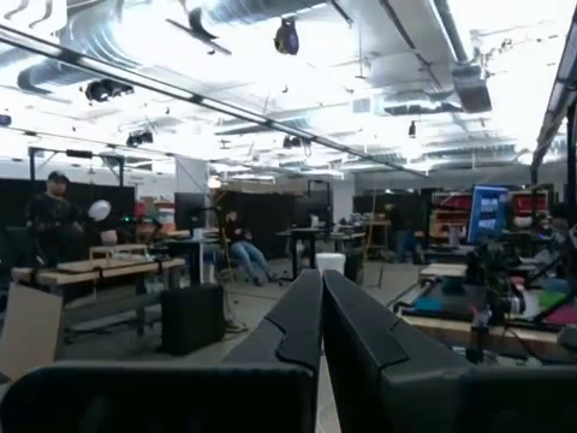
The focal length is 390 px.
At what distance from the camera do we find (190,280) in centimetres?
426.4

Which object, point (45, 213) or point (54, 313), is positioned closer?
point (54, 313)

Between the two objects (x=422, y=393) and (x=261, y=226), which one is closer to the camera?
(x=422, y=393)

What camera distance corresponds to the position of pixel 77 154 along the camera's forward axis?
5.191 metres

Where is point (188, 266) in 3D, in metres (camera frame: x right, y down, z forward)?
(-1.089, 0.543, 4.228)

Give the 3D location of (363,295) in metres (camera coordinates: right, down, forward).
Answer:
(0.017, 0.017, 0.086)

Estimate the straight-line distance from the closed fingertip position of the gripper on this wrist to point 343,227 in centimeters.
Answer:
605.0

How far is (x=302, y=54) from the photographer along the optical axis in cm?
420.6

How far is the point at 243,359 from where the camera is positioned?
5.7 cm

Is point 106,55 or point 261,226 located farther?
point 261,226

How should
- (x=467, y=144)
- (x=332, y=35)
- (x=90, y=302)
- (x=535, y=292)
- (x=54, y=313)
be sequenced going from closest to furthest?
1. (x=535, y=292)
2. (x=54, y=313)
3. (x=90, y=302)
4. (x=332, y=35)
5. (x=467, y=144)

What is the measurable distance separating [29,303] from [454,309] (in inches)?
119.04

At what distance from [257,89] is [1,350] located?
12.459 ft

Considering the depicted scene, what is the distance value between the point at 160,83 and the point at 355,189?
10.721 feet

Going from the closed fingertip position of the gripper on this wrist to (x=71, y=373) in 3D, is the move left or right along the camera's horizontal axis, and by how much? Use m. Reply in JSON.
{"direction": "left", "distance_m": 0.030}

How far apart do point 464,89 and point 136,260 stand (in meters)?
4.020

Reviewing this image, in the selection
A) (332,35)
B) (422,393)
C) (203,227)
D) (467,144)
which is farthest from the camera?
(467,144)

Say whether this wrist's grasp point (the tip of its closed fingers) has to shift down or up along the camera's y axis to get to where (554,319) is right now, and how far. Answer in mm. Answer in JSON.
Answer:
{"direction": "down", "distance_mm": 388}

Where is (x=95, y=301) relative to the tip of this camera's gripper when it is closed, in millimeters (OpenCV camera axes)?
(-1586, 673, 3052)

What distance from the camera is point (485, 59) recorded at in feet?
13.667

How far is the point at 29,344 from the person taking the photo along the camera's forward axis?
2.963 m

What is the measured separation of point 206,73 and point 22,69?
1901mm

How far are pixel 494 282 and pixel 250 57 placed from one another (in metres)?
3.385

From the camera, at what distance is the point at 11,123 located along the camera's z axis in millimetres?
4962

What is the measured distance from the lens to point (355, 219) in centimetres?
612.2

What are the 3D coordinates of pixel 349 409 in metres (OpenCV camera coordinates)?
(0.012, 0.039, 0.078)

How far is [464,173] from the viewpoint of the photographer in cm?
575.5
